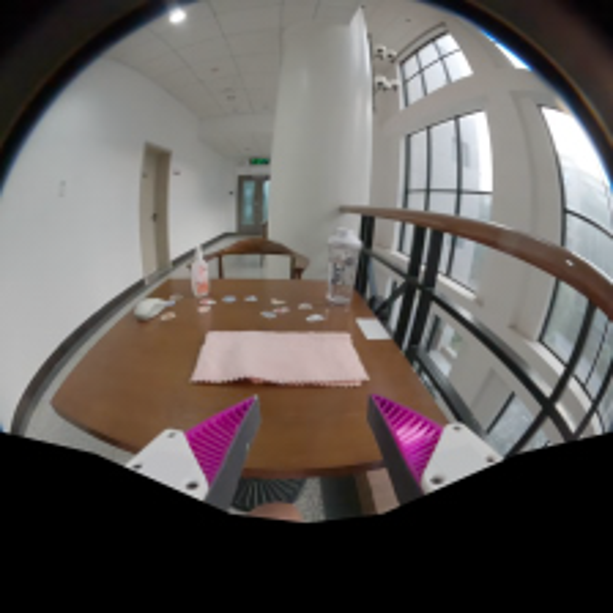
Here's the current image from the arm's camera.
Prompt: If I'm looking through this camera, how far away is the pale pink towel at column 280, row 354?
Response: 0.43 m

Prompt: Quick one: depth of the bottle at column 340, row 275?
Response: 0.62 m

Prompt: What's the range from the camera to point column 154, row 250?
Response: 3.26 m

